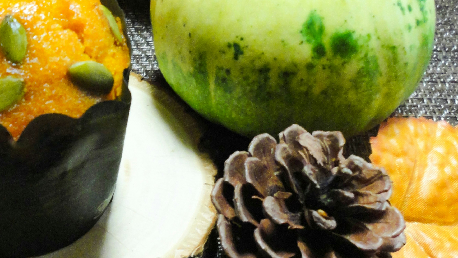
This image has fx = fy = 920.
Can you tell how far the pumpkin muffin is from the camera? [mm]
241

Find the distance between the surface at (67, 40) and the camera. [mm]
247

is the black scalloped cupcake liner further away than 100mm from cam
yes

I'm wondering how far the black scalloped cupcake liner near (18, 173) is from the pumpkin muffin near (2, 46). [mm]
33

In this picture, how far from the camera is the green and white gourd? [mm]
276

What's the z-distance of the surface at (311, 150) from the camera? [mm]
253

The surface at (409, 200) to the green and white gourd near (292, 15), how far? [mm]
64

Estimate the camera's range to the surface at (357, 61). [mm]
277

